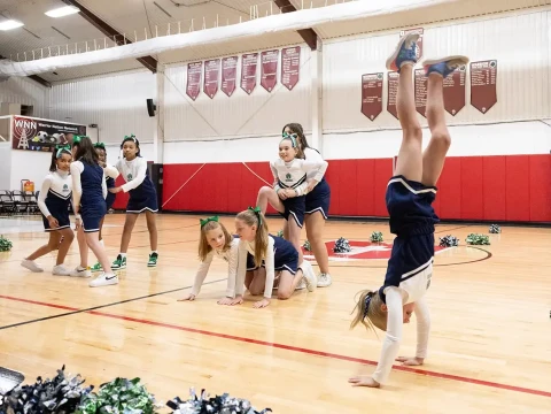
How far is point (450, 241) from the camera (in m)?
8.191
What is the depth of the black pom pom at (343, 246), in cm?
745.3
